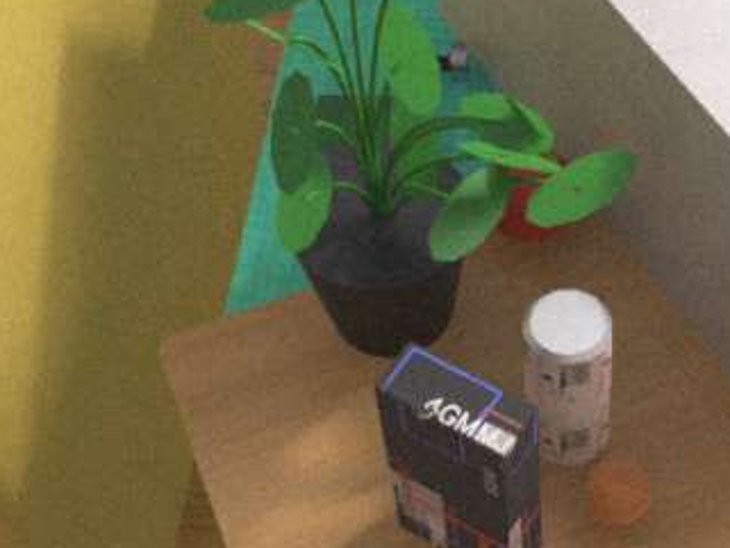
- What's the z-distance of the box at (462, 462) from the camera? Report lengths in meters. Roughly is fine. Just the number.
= 0.97
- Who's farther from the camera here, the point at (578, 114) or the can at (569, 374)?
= point at (578, 114)
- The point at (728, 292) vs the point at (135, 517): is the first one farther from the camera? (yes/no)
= No
